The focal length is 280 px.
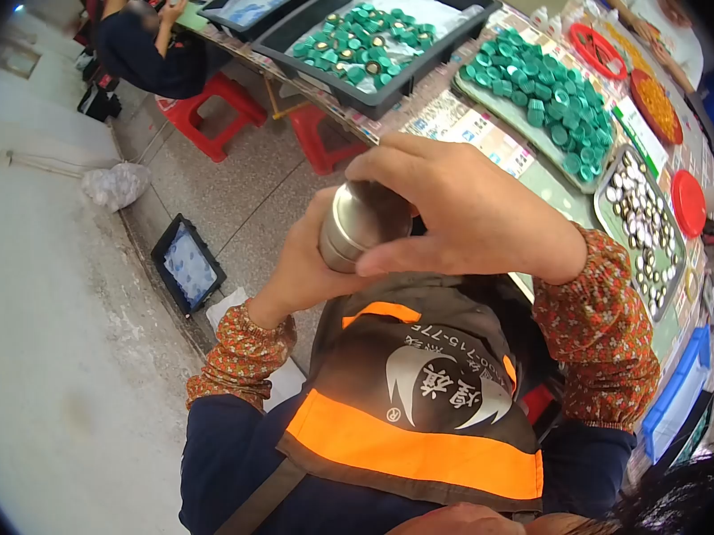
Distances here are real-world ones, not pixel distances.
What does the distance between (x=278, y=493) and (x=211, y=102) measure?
1927 mm

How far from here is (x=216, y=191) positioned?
1300 millimetres

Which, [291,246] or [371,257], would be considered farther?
[291,246]

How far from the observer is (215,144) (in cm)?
115.7

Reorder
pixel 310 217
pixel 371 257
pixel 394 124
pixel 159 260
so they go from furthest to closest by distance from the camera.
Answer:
pixel 159 260
pixel 394 124
pixel 310 217
pixel 371 257

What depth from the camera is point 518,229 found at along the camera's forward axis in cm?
13.4

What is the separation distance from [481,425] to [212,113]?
189.6cm

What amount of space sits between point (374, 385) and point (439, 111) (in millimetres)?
443

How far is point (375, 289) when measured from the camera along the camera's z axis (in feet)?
1.543

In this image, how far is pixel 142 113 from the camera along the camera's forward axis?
4.889 ft

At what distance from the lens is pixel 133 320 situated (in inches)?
36.02

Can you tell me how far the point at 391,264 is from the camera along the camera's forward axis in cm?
18.2

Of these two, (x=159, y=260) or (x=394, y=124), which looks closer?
(x=394, y=124)

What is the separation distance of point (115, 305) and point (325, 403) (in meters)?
1.205

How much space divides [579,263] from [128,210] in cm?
220.6

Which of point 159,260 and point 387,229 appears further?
point 159,260

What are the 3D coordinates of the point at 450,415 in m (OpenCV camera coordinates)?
(0.098, 0.152, 0.243)

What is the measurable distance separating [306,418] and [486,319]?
35.5 cm

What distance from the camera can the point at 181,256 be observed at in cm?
129.0

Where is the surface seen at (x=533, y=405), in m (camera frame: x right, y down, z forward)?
(0.608, 0.471, 0.715)

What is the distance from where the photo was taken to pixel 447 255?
0.518 ft

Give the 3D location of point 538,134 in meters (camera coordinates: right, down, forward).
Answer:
(0.332, -0.242, 0.379)

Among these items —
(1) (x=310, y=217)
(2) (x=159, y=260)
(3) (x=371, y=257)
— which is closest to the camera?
(3) (x=371, y=257)
